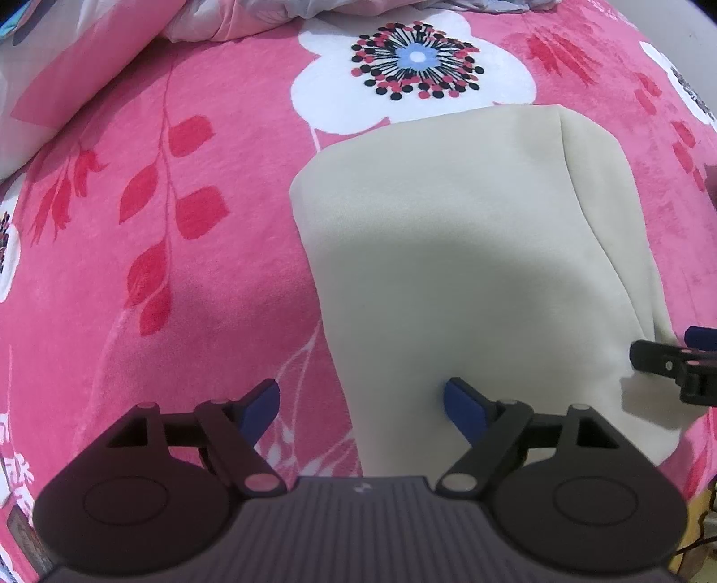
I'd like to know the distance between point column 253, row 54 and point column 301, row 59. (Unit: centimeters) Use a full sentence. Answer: The distance from point column 253, row 54 to point column 301, row 59 is 5.1 cm.
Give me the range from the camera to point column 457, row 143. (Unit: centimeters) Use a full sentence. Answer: The distance between the lens and point column 457, row 143 is 18.8 cm.
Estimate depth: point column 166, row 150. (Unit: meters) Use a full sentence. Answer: The range from the camera to point column 166, row 150 is 0.226 m.
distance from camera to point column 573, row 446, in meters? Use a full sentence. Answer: The z-distance from the camera to point column 573, row 446 is 0.068 m.
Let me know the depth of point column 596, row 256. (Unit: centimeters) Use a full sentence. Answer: The range from the camera to point column 596, row 256 is 16.7 cm.
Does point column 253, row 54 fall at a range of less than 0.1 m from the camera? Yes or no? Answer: No
